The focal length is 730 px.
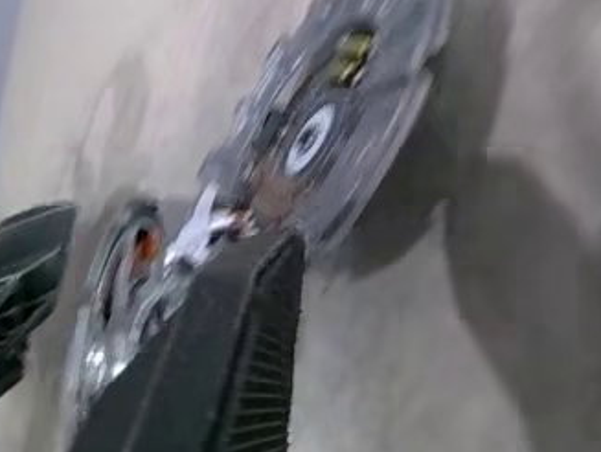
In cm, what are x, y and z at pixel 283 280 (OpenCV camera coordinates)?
(-0.2, 0.6, 8.8)

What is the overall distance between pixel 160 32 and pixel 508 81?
0.23 metres

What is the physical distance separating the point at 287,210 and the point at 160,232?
10.8 centimetres

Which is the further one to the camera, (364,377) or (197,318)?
(364,377)

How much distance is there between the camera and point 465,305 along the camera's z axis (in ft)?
0.41

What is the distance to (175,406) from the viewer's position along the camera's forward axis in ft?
0.22

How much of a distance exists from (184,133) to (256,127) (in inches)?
4.22

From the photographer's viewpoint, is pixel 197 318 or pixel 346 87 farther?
pixel 346 87

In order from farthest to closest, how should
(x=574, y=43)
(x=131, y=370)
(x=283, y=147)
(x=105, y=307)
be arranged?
(x=105, y=307)
(x=283, y=147)
(x=574, y=43)
(x=131, y=370)

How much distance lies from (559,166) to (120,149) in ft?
0.90

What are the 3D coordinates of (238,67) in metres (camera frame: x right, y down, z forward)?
(-0.020, -0.053, 0.242)

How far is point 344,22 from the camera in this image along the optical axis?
0.15 meters

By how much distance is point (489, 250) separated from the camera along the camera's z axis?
0.404 feet

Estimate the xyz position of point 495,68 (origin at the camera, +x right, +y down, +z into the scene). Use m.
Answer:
(0.036, -0.029, 0.131)

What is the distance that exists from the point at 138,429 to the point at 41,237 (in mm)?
259

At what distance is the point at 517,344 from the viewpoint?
11.3 centimetres

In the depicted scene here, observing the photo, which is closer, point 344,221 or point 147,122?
point 344,221

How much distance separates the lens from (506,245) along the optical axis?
4.71 inches

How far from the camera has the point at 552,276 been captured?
0.11m

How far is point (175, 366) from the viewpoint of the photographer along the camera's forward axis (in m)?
0.07

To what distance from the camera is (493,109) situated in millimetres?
129

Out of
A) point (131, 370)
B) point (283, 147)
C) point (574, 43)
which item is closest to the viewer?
point (131, 370)

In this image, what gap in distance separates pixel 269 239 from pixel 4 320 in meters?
0.25
